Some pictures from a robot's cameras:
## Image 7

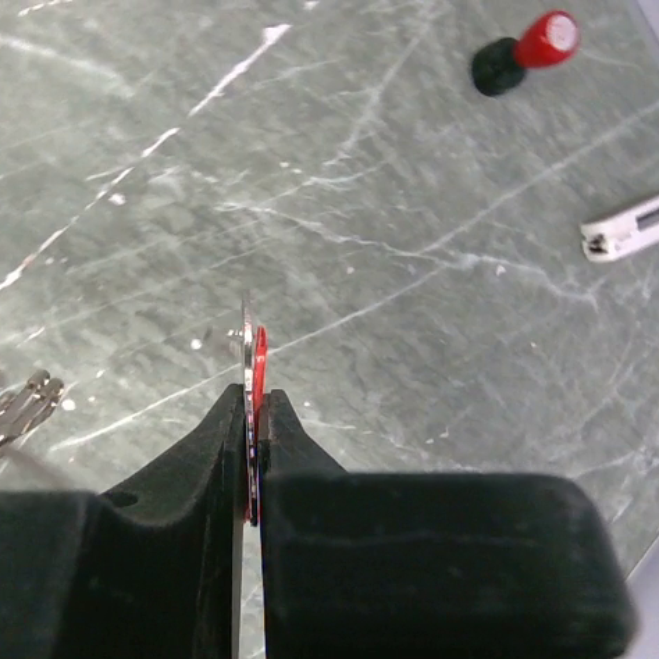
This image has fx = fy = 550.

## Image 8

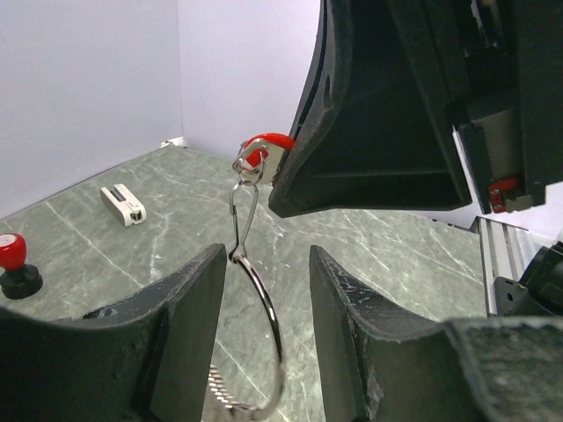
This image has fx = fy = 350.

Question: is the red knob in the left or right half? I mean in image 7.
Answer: Right.

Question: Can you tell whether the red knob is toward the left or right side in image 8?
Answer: Left.

